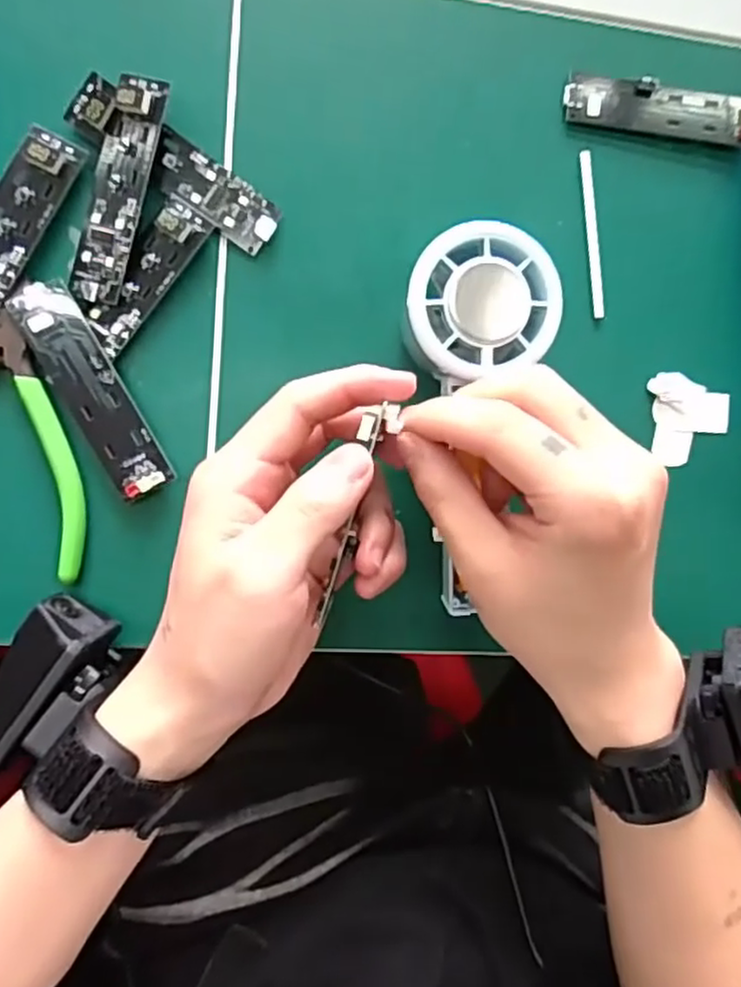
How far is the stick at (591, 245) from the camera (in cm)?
32.0
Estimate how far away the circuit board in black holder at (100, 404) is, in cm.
28.2
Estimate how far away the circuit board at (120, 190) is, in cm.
28.2
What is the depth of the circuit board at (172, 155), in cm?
28.8
